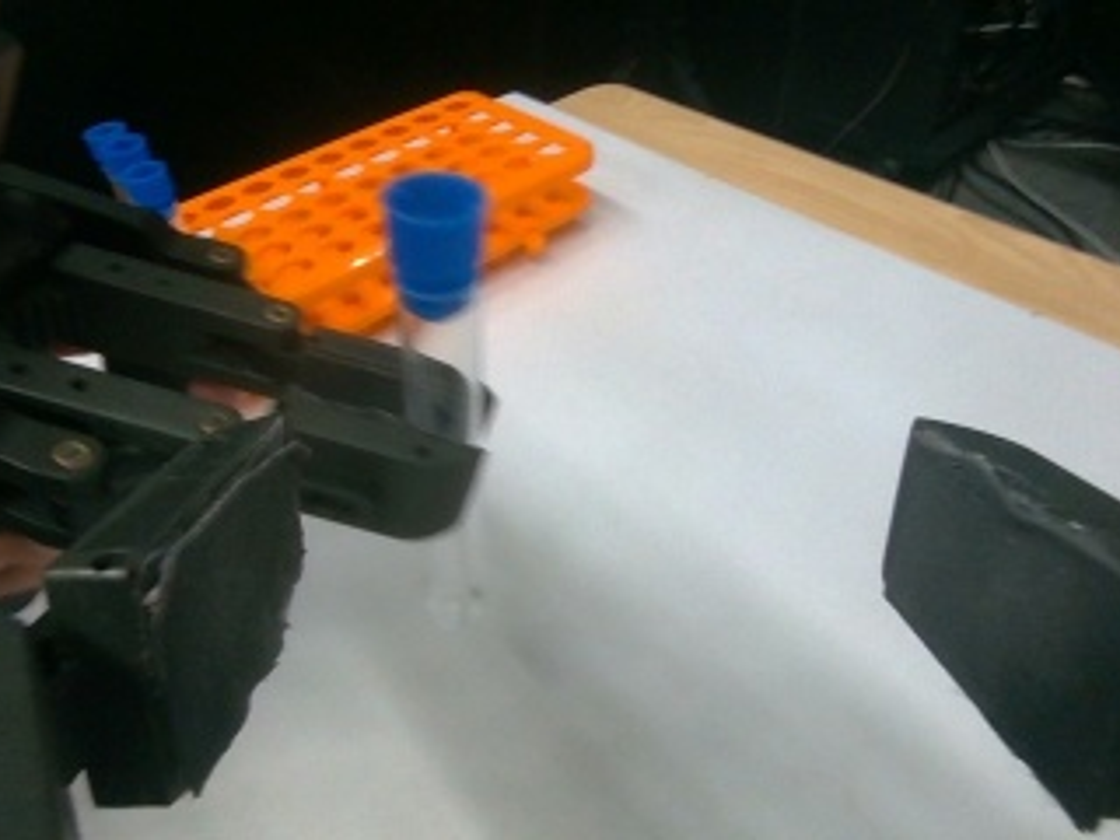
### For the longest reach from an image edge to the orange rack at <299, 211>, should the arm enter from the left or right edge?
right

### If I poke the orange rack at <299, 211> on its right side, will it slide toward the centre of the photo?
no

